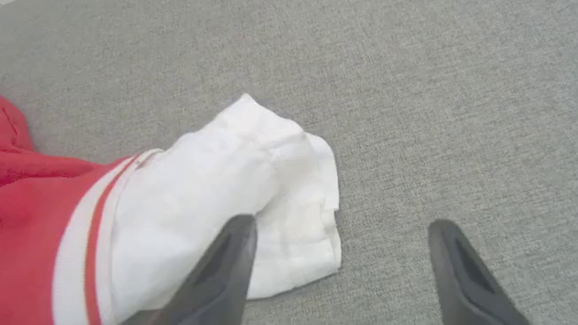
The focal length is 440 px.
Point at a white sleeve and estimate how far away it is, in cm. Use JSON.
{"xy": [252, 166], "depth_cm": 16.2}
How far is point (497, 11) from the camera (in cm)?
22.8
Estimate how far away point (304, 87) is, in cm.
22.0
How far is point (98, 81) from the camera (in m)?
0.255
